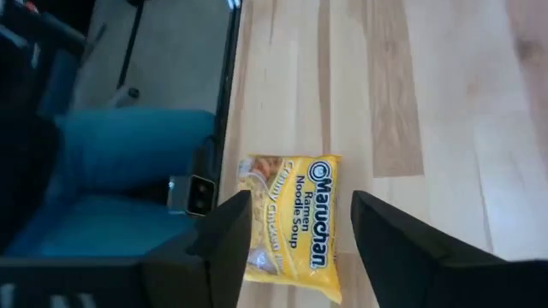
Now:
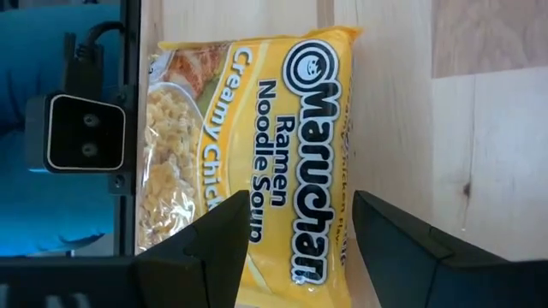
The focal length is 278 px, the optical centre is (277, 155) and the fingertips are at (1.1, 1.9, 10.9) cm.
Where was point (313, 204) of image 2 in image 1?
[321, 230]
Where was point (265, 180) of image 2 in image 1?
[299, 219]
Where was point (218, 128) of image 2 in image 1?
[276, 196]
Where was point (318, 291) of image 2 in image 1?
[322, 271]
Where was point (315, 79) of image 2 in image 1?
[322, 176]
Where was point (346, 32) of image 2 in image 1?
[335, 157]
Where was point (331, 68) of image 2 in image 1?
[329, 172]
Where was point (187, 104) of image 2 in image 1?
[260, 184]
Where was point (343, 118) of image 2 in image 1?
[334, 193]
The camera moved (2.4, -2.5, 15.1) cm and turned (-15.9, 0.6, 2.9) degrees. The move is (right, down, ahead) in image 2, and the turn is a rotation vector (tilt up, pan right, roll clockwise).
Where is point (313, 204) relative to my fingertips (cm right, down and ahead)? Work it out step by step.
In image 1: (321, 230)
Lens distortion: small
Corrected for the turn = (321, 230) rotated by (15.9, -0.6, -2.9) degrees = (318, 149)
Parallax in y = 149 − 204 = -55 px
Pixels from centre = 149 − 155 = -6 px
Depth = (focal length × move down − pixels from centre × move ahead) / parallax = (278 × (-2.5) − (-6) × 15.1) / (-55) = (-695 − (-90.6)) / (-55) = -604.4 / (-55) = 11.0 cm
Right of the camera = (x − centre x) × depth / focal length = (313 − 277) × 11.0 / 278 = 1.4 cm
Down from the camera = (y − centre y) × depth / focal length = (204 − 155) × 11.0 / 278 = 1.9 cm
Offset = (right, down, depth) − fingertips = (1.4, 1.9, 11.0) − (1.1, 1.9, 10.9) = (0.3, 0.0, 0.1) cm
Would closing now pinch that exact spot? yes
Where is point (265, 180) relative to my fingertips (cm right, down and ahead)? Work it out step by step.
In image 1: (299, 219)
Lens distortion: small
Corrected for the turn = (299, 219) rotated by (15.9, -0.6, -2.9) degrees = (297, 140)
Parallax in y = 140 − 180 = -40 px
Pixels from centre = 140 − 155 = -15 px
Depth = (focal length × move down − pixels from centre × move ahead) / parallax = (278 × (-2.5) − (-15) × 15.1) / (-40) = (-695 − (-226.5)) / (-40) = -468.5 / (-40) = 11.7 cm
Right of the camera = (x − centre x) × depth / focal length = (265 − 277) × 11.7 / 278 = -0.5 cm
Down from the camera = (y − centre y) × depth / focal length = (180 − 155) × 11.7 / 278 = 1.1 cm
Offset = (right, down, depth) − fingertips = (-0.5, 1.1, 11.7) − (1.1, 1.9, 10.9) = (-1.6, -0.8, 0.8) cm
Would closing now pinch that exact spot? maybe
